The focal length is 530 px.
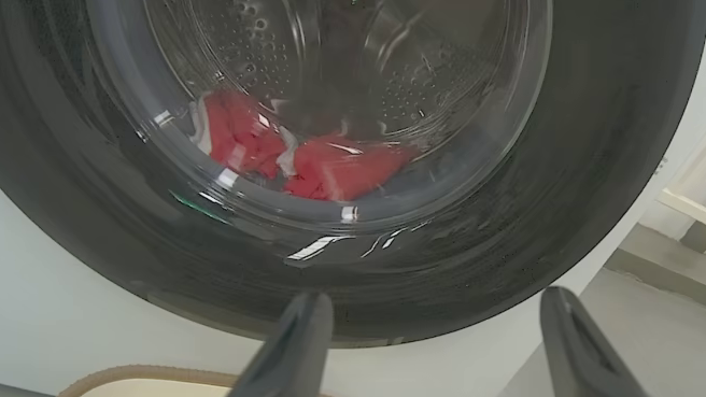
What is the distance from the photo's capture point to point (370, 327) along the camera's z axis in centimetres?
44.5

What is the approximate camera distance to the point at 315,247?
17.86 inches

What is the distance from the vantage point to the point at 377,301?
43.9cm

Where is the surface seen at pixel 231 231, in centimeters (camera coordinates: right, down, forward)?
(-9.5, 2.9, 44.4)

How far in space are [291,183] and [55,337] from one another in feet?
0.901

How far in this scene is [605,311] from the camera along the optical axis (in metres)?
1.222

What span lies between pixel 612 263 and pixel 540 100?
4.095ft

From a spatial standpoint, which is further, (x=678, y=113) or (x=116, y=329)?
(x=116, y=329)

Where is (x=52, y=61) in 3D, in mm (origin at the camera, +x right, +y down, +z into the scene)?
(-195, -88, 389)

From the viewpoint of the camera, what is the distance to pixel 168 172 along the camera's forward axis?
17.39 inches

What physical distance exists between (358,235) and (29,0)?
10.55 inches

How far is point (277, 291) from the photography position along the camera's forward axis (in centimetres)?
44.8

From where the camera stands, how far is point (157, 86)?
0.443 m

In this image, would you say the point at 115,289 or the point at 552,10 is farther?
the point at 115,289

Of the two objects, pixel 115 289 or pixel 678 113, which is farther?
pixel 115 289

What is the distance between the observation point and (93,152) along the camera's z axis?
0.415m

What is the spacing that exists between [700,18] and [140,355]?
1.816 feet

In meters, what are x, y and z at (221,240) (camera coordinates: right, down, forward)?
(-0.103, 0.036, 0.442)

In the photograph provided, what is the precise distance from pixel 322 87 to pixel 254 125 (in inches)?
2.73

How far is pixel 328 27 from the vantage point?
45.0cm

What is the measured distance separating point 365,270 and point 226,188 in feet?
0.439
